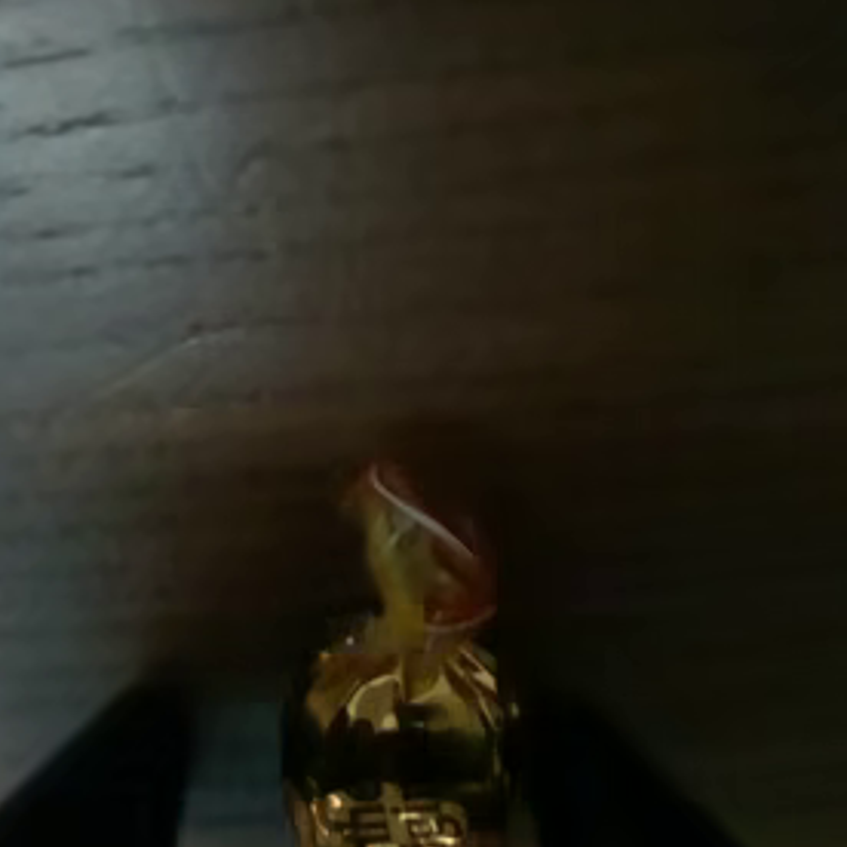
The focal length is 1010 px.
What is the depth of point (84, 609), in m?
0.091
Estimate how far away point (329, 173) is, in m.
0.079
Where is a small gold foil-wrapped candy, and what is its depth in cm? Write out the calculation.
Location: (397, 710)
Edge pixels: (301, 687), (503, 700)
Span in the image = sqrt((503 - 301)^2 + (700 - 687)^2) = 202 px
Actual span: about 1.6 cm
Distance = focal length * actual span / span in the image = 1010 * 1.6 / 202 = 8.0 cm
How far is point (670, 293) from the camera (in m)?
0.084
